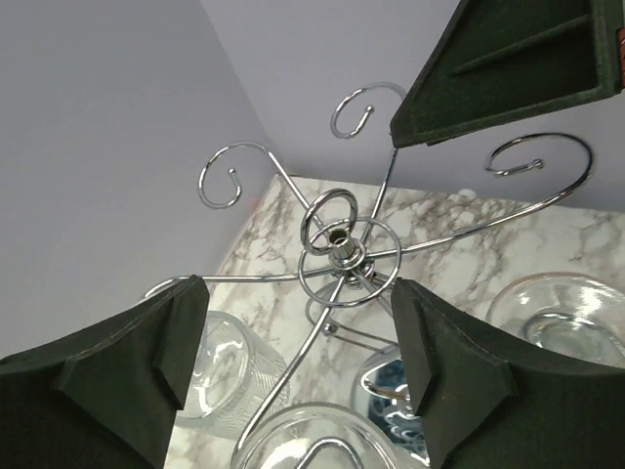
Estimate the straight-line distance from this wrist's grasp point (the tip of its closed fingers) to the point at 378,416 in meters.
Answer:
0.348

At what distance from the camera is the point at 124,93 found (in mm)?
478

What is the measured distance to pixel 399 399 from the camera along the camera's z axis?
43.2cm

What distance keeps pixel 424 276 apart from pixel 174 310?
1.545ft

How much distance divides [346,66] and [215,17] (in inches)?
8.27

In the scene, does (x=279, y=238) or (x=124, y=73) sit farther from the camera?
(x=279, y=238)

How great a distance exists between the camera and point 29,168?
0.404 metres

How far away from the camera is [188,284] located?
5.20 inches

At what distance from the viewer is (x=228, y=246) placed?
0.694 metres

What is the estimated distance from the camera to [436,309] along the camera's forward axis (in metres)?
0.106

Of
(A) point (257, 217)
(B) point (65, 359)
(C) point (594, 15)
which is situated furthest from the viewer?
(A) point (257, 217)

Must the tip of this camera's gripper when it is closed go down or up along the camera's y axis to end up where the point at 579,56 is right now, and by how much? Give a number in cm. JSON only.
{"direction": "up", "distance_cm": 7.7}

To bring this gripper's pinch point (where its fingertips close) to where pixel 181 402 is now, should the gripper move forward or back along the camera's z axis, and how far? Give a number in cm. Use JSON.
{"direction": "back", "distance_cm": 2.9}

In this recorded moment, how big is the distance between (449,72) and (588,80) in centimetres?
4.7

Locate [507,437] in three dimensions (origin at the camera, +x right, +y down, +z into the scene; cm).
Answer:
(3.3, 3.4, 6.4)

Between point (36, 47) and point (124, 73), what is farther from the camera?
point (124, 73)

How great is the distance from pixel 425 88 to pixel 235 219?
576 mm

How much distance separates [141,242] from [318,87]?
35.2 centimetres

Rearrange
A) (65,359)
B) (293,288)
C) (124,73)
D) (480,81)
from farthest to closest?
(293,288), (124,73), (480,81), (65,359)

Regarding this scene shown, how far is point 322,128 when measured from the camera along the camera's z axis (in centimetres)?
66.3

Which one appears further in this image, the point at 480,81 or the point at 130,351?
the point at 480,81

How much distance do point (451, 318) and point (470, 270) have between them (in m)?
0.463

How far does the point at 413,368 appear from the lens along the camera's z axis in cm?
11.9

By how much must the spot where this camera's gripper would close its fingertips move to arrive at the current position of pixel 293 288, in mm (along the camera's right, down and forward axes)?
(-28, 58, 449)

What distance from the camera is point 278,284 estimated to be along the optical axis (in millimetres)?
612

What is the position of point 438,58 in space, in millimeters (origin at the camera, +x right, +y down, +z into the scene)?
(49, -72, 151)

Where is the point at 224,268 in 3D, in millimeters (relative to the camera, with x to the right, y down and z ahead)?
(-160, 50, 669)
